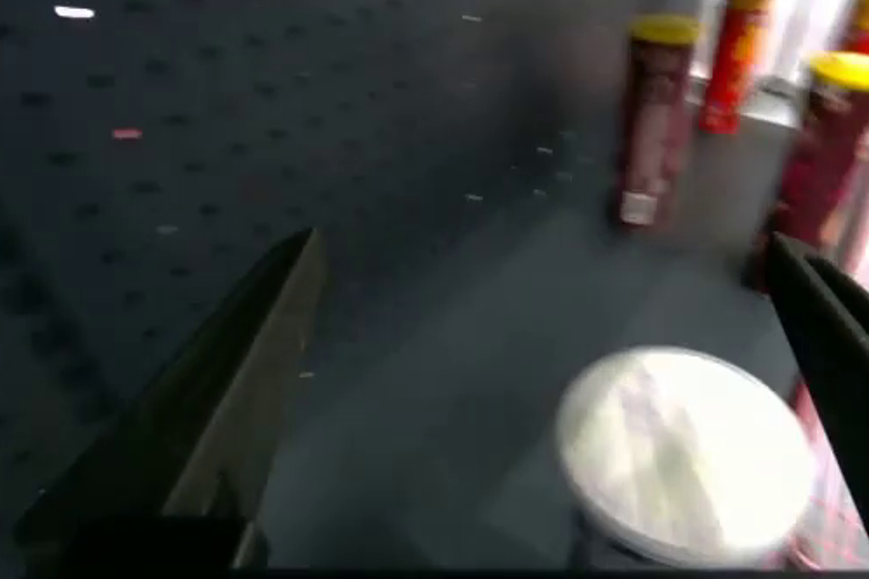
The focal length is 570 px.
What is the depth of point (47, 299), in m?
0.255
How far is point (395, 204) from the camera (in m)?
0.432
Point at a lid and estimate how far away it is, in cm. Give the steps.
Location: (656, 28)
Edge pixels: (631, 29), (697, 29)
Span in pixels = 697 - 631 = 66 px
Actual span ~ 5.7 cm
Depth = focal length * actual span / span in pixels = 570 * 5.7 / 66 = 49.2 cm
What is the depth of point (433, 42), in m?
0.410
